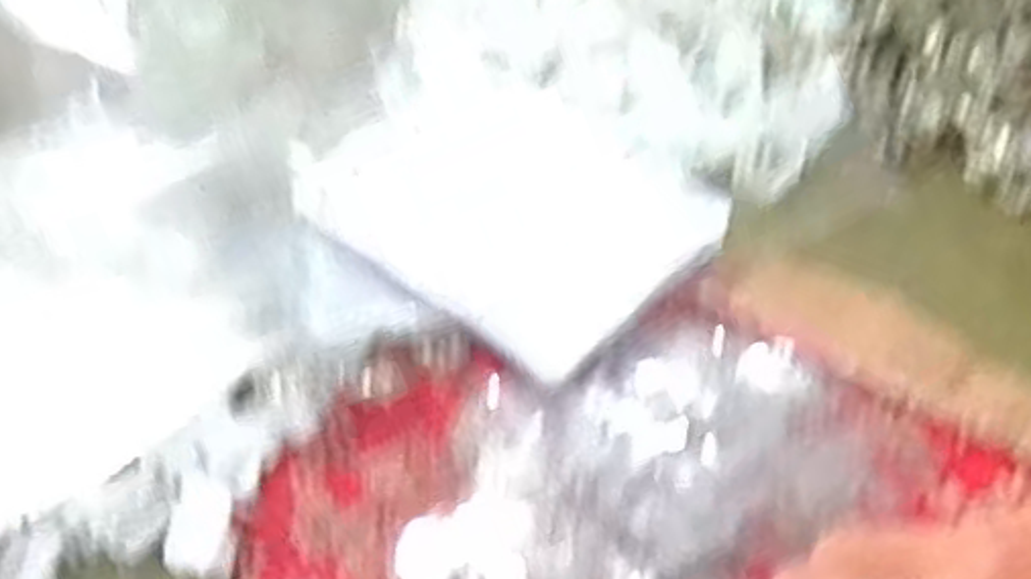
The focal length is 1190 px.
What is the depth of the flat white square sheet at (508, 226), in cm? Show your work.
Opposite edges: (295, 149), (597, 352)
Real size ≈ 13.1 cm
Apparent size = √((597 - 295)² + (352 - 149)²) = 364 px
Depth = focal length × real size / apparent size = 1190 × 13.1 / 364 = 42.8 cm
